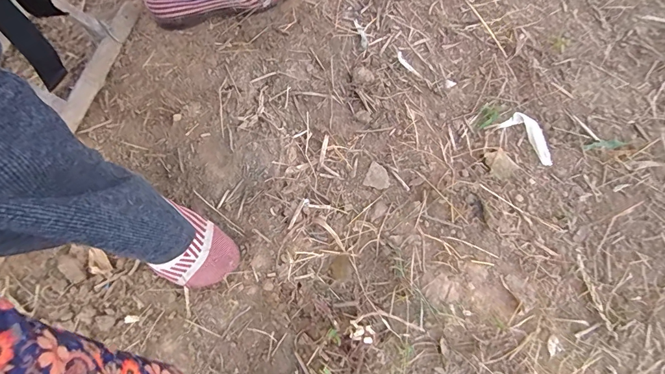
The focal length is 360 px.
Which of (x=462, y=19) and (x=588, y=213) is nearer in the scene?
(x=588, y=213)

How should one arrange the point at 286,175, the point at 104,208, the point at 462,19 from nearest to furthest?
the point at 104,208 → the point at 286,175 → the point at 462,19

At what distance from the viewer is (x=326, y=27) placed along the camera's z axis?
58.4 cm

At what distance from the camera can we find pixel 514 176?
0.529 m

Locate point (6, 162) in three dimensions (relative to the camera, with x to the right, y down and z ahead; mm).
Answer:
(-182, -14, 203)

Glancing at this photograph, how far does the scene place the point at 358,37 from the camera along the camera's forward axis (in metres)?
0.582

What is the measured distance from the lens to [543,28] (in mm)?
615

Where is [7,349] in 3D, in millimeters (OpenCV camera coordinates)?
(-186, 93, 207)

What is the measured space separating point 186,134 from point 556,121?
566 mm

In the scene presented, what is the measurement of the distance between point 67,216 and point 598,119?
69.1 cm

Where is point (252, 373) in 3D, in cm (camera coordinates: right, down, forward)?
(-9.9, 23.3, 45.2)

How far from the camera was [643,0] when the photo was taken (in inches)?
24.92

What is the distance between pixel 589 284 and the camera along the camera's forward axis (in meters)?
0.484

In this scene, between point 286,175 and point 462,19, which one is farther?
point 462,19

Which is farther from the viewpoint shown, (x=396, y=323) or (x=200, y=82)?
(x=200, y=82)

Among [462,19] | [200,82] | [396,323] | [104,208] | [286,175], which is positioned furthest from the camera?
[462,19]

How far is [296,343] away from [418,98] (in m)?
0.398

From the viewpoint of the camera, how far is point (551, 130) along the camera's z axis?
0.563 metres

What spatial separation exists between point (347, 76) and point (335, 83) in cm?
2.3

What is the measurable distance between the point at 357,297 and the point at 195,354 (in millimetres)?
217

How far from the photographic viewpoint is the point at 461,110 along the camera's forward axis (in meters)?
0.572

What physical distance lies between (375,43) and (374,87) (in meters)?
0.089

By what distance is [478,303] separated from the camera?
1.520 ft
